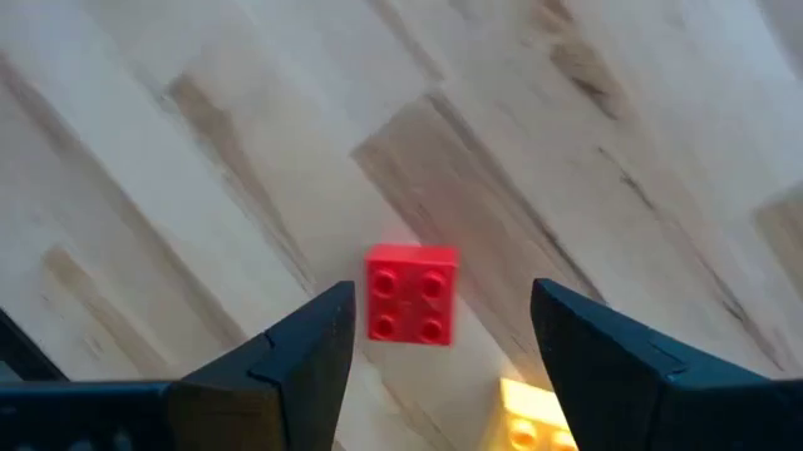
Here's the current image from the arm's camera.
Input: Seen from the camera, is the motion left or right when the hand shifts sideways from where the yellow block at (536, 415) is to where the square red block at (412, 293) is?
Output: left
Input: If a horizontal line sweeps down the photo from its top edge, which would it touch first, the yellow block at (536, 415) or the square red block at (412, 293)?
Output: the square red block
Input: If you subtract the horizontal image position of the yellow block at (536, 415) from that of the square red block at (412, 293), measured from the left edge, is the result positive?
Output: no
